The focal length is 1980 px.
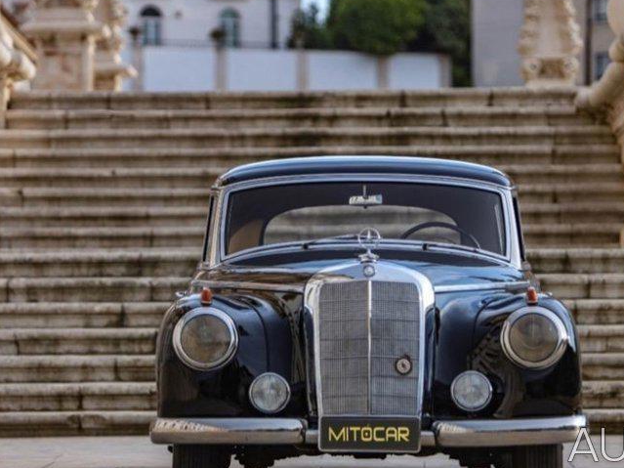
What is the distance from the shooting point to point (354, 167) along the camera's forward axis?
9355 mm

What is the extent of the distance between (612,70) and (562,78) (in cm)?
1053

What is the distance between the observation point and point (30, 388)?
12.4 m

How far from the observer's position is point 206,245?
9.45 metres

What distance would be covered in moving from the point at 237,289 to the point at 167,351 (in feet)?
1.72

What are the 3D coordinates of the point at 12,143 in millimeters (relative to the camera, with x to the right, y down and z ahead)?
(-2672, -810, 17674)

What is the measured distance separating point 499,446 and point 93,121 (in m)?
10.7

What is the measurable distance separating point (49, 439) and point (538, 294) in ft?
14.9

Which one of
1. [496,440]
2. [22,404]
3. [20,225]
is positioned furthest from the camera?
[20,225]

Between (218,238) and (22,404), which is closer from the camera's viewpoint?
(218,238)

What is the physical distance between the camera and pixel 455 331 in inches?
323

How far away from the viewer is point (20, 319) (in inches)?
528

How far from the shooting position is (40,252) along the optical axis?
48.3ft

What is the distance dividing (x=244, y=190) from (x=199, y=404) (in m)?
1.63

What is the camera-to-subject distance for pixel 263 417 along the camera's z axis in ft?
26.6

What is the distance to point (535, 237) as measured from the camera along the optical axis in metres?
15.9

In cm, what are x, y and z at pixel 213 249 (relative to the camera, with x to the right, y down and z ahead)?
(-46, 7, 934)

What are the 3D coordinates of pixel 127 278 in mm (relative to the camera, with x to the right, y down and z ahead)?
(-1278, 311, 13727)

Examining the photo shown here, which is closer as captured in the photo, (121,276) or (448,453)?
(448,453)

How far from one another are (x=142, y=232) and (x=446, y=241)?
22.6 feet

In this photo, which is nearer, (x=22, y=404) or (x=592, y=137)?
(x=22, y=404)

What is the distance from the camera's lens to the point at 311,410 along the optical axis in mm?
8103

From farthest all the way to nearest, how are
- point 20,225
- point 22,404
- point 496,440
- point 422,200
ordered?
point 20,225 → point 22,404 → point 422,200 → point 496,440
